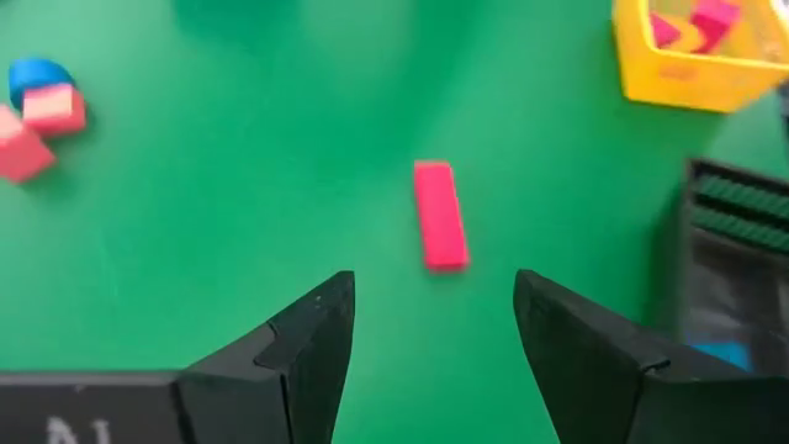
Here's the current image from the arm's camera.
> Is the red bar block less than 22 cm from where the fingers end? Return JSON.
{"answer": true}
